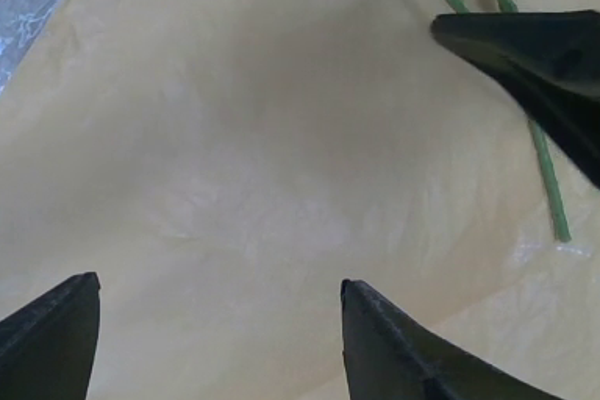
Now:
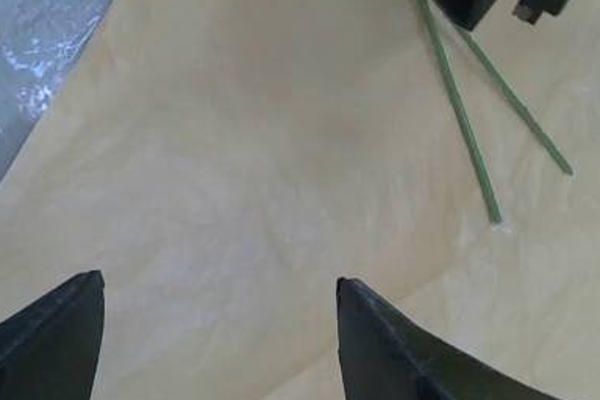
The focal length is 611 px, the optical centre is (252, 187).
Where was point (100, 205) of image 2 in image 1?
[62, 207]
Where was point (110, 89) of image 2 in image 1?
[76, 73]
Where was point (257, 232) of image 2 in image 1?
[250, 243]
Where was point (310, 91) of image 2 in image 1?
[329, 76]
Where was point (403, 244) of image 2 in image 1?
[436, 263]
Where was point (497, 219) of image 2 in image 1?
[565, 237]
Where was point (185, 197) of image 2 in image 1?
[164, 201]
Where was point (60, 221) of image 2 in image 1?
[15, 223]
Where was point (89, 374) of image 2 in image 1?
on the gripper
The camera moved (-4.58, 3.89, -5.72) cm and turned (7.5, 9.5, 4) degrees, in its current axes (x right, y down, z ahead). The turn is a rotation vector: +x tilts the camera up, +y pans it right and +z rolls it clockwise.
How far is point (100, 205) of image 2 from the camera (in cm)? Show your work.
Same point in image 1: (62, 207)
Lens distortion: small
With the camera's turn undone = (62, 207) rotated by (-7.5, -9.5, -4) degrees = (-55, 310)
Parallax in x = -55 - 100 = -155 px
Pixels from centre = -55 - 252 = -307 px
Depth = (focal length * move right - pixels from centre * move ahead) / parallax = (611 * (-4.58) - (-307) * (-5.72)) / (-155) = (-2798.38 - 1756.04) / (-155) = -4554.42 / (-155) = 29.4 cm
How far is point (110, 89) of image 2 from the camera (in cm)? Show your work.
Same point in image 1: (76, 73)
Lens distortion: small
With the camera's turn undone = (76, 73) rotated by (-7.5, -9.5, -4) degrees = (-42, 166)
Parallax in x = -42 - 110 = -152 px
Pixels from centre = -42 - 252 = -294 px
Depth = (focal length * move right - pixels from centre * move ahead) / parallax = (611 * (-4.58) - (-294) * (-5.72)) / (-152) = (-2798.38 - 1681.68) / (-152) = -4480.06 / (-152) = 29.5 cm
